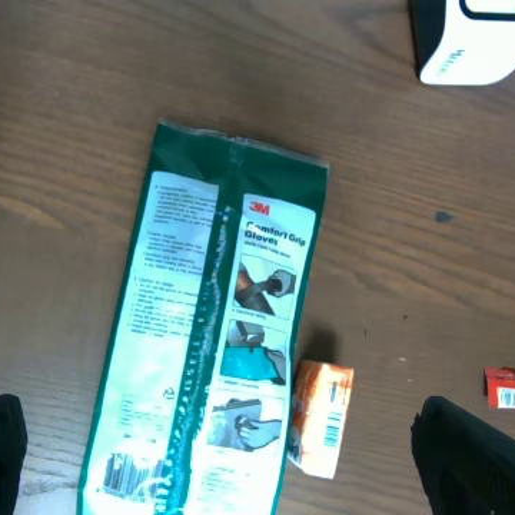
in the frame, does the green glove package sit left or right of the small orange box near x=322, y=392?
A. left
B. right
A
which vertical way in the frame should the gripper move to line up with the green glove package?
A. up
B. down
B
